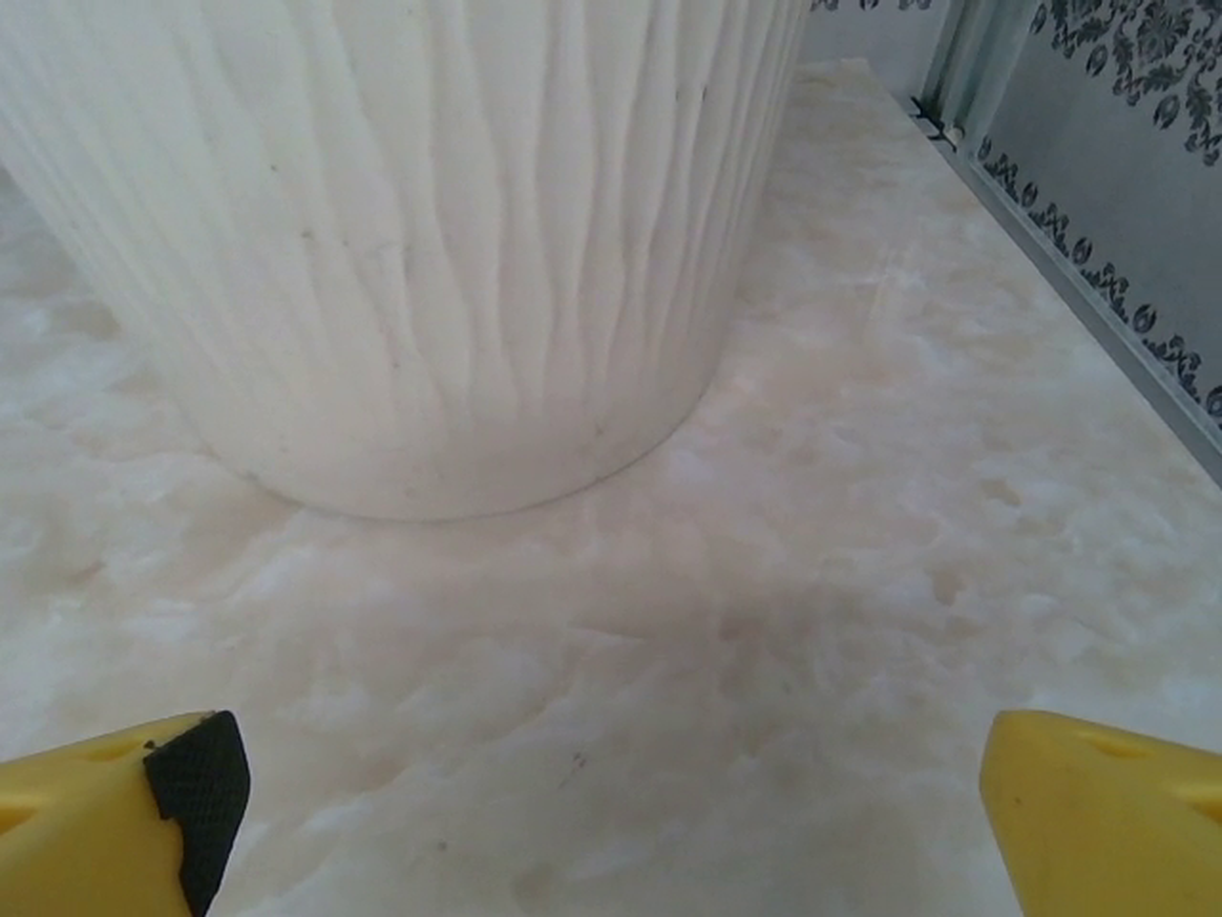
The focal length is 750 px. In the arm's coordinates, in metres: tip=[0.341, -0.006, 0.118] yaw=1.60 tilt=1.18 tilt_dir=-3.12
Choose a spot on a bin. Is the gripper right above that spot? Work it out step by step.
Bin: pixel (440, 249)
Where the gripper would land: below the picture
Offset right in the picture ≈ -0.036 m
Offset up in the picture ≈ 0.106 m
Picture right, in the arm's axes = (cos(yaw), sin(yaw)) = (cos(1.60), sin(1.60)) = (-0.029, 1.000)
Picture up, in the arm's axes = (-sin(yaw), cos(yaw)) = (-1.000, -0.029)
Move = offset right * picture right + offset up * picture up = -0.036 * (-0.029, 1.000) + 0.106 * (-1.000, -0.029) = (-0.105, -0.039) m
Target = tip + move = (0.341, -0.006) + (-0.105, -0.039) = (0.236, -0.045) m
Distance to move = sqrt((-0.105)^2 + (-0.039)^2) = 0.112 m
Lined up (within 0.02 m)? 0.112 >= 0.02, so no
